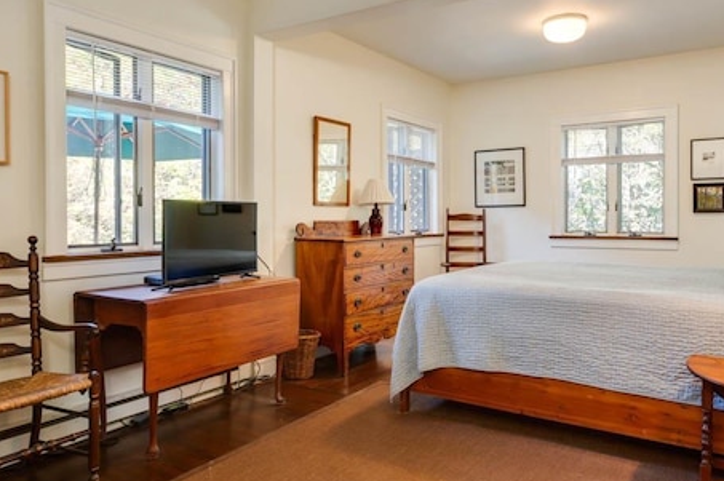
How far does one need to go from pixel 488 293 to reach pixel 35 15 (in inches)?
104

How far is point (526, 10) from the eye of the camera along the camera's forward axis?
3.81 meters

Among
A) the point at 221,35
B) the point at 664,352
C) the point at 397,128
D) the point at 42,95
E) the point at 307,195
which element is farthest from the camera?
the point at 397,128

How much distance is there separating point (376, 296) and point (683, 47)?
137 inches

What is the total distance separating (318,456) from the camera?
2589 millimetres

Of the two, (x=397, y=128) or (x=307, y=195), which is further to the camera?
(x=397, y=128)

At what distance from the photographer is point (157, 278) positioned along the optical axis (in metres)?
3.04

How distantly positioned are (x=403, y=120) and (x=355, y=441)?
11.4 feet

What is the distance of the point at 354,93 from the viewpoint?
15.5 feet

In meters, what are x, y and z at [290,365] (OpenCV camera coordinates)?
(-0.49, 0.86, 3.82)

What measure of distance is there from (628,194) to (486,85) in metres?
1.91

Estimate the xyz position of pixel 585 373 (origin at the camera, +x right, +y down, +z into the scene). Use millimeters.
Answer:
(1053, 623, 2505)

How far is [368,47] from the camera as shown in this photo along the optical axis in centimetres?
482

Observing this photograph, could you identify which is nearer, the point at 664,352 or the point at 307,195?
the point at 664,352

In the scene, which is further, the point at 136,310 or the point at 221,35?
the point at 221,35

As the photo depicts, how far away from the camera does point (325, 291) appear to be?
3.98 meters

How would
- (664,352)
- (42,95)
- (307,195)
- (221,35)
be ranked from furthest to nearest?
1. (307,195)
2. (221,35)
3. (42,95)
4. (664,352)

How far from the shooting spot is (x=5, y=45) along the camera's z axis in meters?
2.63

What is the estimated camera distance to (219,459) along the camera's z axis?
260 cm

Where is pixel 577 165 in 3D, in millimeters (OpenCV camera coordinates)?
(2212, -769, 5433)

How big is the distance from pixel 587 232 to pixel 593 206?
266mm

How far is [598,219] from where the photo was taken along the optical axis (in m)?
5.33

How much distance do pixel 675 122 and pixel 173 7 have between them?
170 inches
